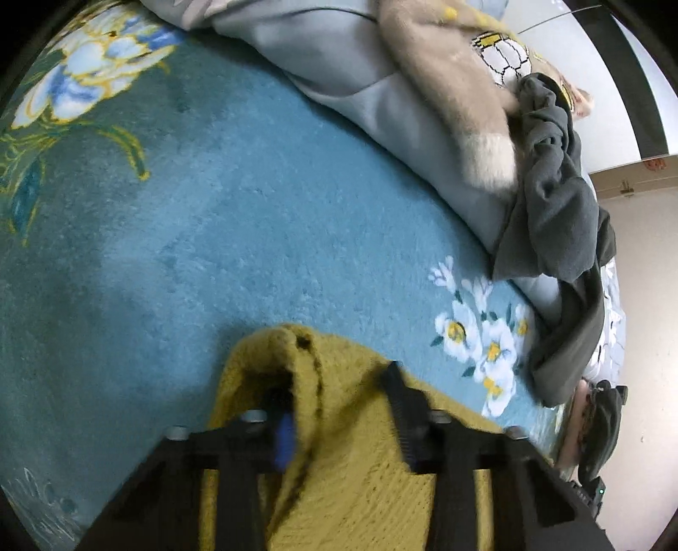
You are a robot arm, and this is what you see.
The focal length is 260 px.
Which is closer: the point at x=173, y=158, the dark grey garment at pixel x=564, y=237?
the point at x=173, y=158

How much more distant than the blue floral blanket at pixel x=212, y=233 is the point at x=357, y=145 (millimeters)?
around 43 millimeters

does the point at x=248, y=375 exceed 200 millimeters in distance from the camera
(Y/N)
N

